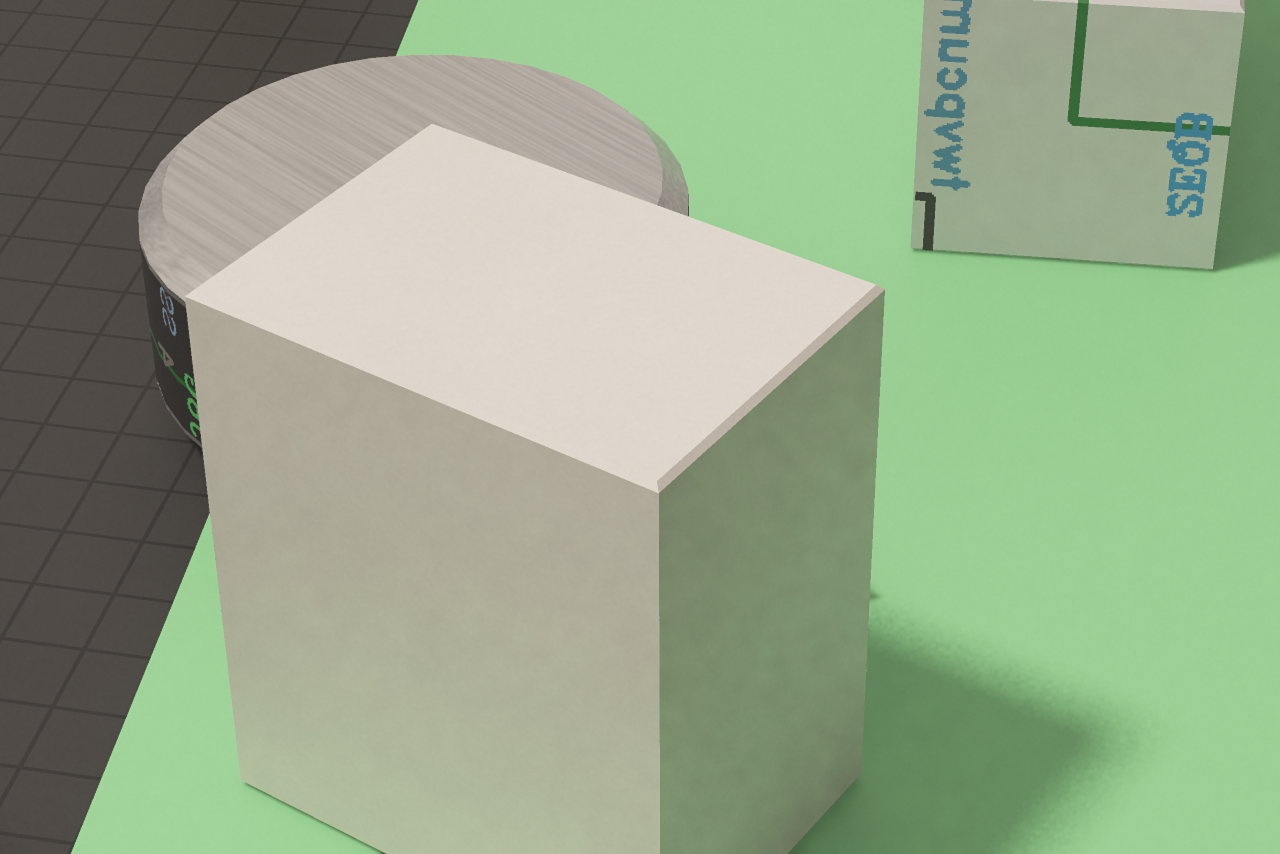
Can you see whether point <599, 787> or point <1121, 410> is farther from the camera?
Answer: It would be point <1121, 410>.
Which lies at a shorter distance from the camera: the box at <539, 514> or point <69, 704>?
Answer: I'd say the box at <539, 514>.
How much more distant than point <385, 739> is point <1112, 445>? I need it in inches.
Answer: 3 inches, approximately.
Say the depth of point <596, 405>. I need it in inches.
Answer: It's about 14 inches away.
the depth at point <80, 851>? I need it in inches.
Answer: Around 16 inches.
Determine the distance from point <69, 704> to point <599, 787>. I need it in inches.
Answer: Roughly 4 inches in a straight line.
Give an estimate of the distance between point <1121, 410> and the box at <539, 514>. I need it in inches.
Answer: Straight line: 6 inches.
